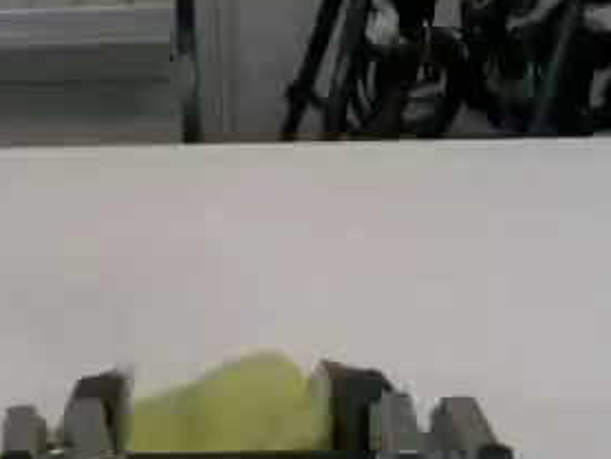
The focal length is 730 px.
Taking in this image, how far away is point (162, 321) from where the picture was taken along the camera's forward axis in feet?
0.83

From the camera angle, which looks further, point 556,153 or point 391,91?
point 391,91

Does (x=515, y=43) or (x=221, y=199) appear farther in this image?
(x=515, y=43)

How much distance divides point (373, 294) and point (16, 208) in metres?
0.16

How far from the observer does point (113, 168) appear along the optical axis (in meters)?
0.34

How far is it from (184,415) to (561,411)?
0.372 ft

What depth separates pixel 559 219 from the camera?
0.32 metres

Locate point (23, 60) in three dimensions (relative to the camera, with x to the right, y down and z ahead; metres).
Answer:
(-0.457, -0.273, 1.135)

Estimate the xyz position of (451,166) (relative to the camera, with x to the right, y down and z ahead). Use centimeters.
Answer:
(6.6, -2.9, 35.2)

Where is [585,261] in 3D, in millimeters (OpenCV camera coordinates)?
(105, 12, 293)

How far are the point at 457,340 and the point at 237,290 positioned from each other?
79 mm

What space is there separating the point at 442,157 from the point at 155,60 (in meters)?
0.88

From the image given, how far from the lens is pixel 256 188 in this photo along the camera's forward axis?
0.33 meters

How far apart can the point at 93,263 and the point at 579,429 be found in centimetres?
17.7

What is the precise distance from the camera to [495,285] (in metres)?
0.28

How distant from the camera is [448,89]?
954 mm

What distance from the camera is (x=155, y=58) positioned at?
3.763 ft

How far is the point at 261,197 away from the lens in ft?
1.06

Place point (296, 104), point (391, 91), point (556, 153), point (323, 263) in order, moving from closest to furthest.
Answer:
point (323, 263), point (556, 153), point (391, 91), point (296, 104)

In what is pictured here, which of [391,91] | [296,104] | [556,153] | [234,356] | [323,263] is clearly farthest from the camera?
[296,104]

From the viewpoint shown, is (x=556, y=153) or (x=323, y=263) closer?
(x=323, y=263)

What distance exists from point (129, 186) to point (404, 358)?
154mm

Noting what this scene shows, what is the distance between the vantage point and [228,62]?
1.25 m
